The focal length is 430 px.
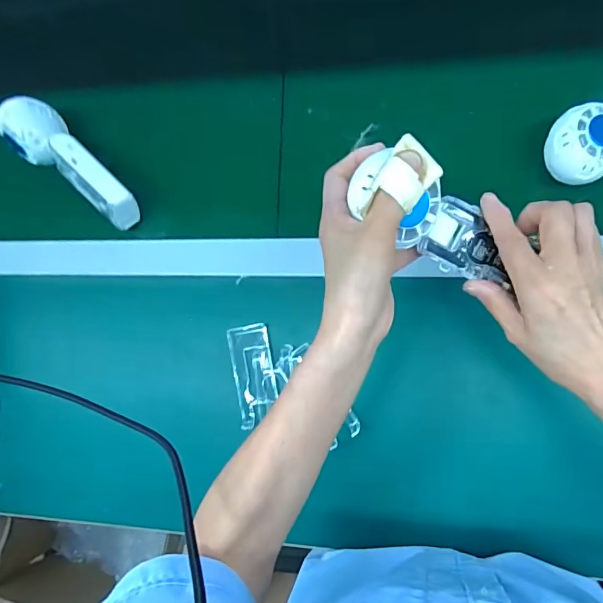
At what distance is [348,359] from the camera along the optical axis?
272 millimetres

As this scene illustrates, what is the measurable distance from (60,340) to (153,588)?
1.315 ft

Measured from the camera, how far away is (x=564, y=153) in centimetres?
37.6

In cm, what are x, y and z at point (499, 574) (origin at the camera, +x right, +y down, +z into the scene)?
(15.4, 21.3, 28.1)

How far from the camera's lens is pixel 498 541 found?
1.216 ft

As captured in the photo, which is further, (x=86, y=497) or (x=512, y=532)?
(x=86, y=497)

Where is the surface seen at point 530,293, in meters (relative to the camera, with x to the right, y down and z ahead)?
(0.149, -0.004, 0.261)

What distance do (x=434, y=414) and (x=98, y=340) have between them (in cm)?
41.6

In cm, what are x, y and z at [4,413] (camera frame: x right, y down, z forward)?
(-36.7, 14.9, 57.9)

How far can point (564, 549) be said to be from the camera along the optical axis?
350mm

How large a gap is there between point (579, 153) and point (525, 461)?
291 mm

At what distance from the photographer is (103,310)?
560 millimetres

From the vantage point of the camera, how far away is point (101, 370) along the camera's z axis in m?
0.562

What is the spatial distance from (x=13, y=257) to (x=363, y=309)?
60.3 cm

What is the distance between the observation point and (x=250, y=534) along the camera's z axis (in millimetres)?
281

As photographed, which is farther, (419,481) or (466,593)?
(419,481)

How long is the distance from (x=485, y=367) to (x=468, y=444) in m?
0.085

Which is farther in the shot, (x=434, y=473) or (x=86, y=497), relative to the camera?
(x=86, y=497)

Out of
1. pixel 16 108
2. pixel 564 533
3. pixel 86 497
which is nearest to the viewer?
pixel 564 533

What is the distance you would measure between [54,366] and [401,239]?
474 millimetres

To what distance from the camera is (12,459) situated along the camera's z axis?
1.932ft

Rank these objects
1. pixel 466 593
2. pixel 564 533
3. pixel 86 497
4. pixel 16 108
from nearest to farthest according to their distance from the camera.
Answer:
pixel 466 593 → pixel 564 533 → pixel 16 108 → pixel 86 497

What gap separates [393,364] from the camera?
0.452 metres
